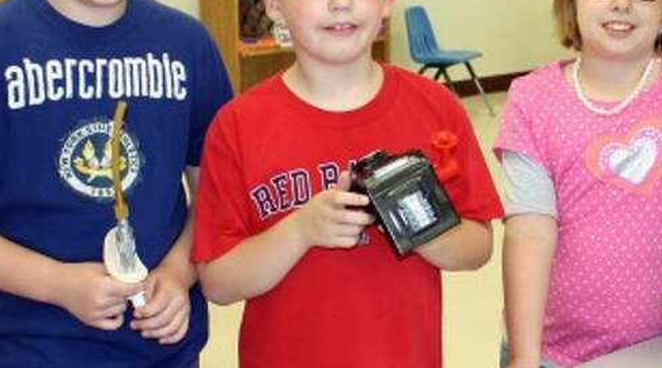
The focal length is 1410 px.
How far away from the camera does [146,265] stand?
6.24 ft

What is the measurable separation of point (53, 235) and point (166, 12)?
0.35 metres

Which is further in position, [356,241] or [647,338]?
[647,338]

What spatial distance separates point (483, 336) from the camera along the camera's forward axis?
3.97 m

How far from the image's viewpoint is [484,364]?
148 inches

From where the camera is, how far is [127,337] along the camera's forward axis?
6.19 ft

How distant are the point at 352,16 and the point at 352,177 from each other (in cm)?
29

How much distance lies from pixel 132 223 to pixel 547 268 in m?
0.56

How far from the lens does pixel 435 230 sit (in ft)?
5.24

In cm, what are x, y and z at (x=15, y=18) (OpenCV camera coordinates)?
(-41, -22, 186)

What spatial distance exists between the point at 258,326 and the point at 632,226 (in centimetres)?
54

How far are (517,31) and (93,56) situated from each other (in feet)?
20.2

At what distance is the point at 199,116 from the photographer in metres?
1.97

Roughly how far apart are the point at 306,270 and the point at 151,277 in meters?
0.20

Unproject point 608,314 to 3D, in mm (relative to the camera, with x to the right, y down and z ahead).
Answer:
(395, 186, 2004)

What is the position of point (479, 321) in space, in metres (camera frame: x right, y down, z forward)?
(0.43, 0.40, 4.11)

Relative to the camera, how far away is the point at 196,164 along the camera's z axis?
6.56 ft

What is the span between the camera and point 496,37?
25.4ft

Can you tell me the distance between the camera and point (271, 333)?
1.86 metres
